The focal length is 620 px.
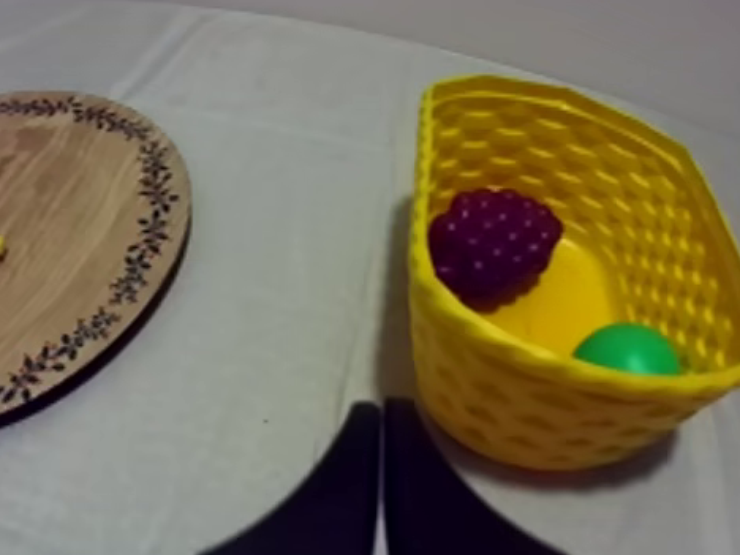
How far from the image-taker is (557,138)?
0.384m

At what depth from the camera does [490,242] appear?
1.119 feet

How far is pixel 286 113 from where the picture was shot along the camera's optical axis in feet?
1.571

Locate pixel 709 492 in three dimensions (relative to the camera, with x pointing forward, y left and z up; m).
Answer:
(0.296, -0.192, -0.123)

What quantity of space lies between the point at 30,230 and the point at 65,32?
302 millimetres

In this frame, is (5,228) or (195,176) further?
(195,176)

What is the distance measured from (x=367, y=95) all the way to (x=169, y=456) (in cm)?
35.8

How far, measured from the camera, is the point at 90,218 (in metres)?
0.357

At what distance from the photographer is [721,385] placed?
0.715 feet

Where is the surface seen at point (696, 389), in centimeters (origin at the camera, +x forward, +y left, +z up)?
(21.5, -12.8, -4.5)

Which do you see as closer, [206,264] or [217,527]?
[217,527]

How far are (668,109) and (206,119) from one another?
0.492m

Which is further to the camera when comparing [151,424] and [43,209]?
[43,209]

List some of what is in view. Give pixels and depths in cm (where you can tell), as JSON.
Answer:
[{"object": "basket", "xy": [490, 394], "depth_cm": 24.6}, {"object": "board", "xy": [32, 188], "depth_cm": 37.0}, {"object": "green round fruit", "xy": [626, 353]}]

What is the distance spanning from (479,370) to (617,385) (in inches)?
2.15

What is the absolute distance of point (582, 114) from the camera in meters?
0.369

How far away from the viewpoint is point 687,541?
27.3 centimetres

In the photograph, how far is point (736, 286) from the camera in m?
0.280
